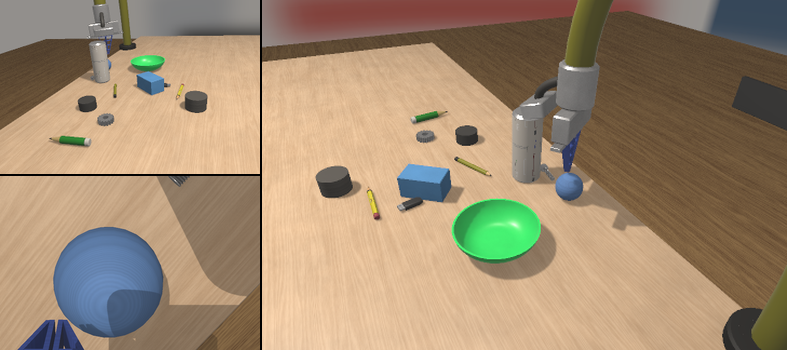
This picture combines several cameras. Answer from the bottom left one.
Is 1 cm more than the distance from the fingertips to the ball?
No.
